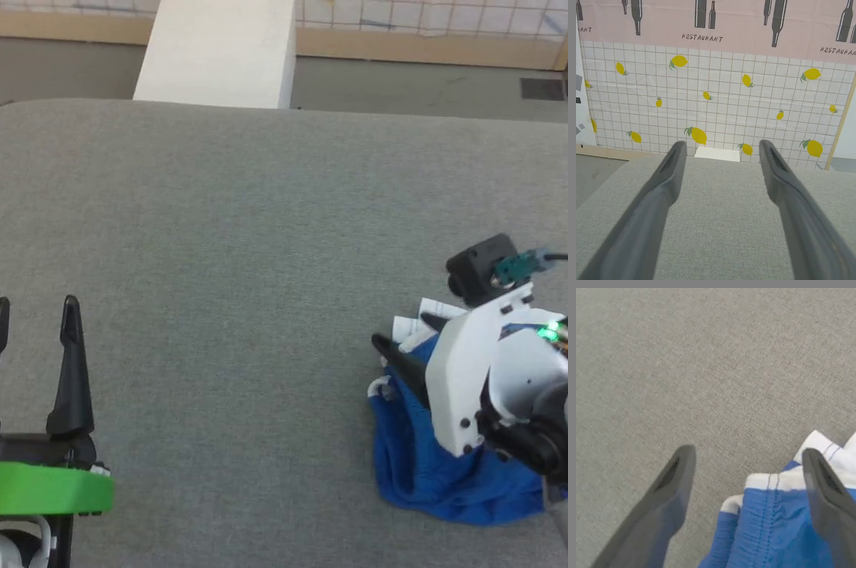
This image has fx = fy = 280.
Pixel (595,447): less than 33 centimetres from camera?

Yes

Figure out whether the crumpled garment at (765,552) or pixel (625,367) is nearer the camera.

crumpled garment at (765,552)

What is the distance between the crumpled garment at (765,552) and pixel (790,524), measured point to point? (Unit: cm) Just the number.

2.0

